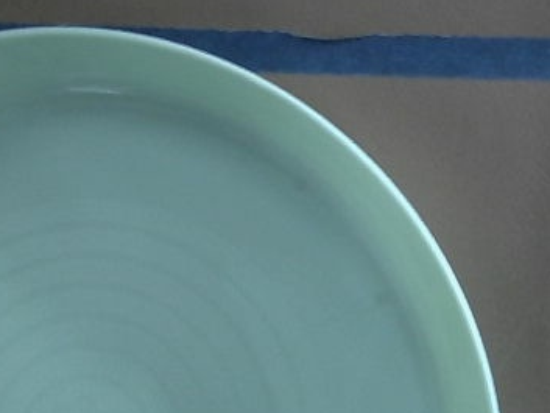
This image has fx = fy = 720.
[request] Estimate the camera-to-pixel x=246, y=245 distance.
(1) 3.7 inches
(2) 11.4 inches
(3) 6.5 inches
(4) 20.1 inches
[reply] (3) 6.5 inches
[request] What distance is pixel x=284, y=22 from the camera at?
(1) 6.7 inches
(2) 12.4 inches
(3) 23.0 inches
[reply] (1) 6.7 inches
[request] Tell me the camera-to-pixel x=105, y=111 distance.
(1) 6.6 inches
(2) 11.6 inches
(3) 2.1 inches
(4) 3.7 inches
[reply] (1) 6.6 inches
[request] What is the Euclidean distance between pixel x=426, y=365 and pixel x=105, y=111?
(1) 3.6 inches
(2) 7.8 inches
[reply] (1) 3.6 inches
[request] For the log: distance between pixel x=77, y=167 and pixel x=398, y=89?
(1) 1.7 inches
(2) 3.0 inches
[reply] (2) 3.0 inches
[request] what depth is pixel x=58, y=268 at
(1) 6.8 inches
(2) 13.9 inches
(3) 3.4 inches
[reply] (1) 6.8 inches
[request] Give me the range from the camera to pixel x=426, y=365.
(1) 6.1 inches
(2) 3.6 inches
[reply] (1) 6.1 inches
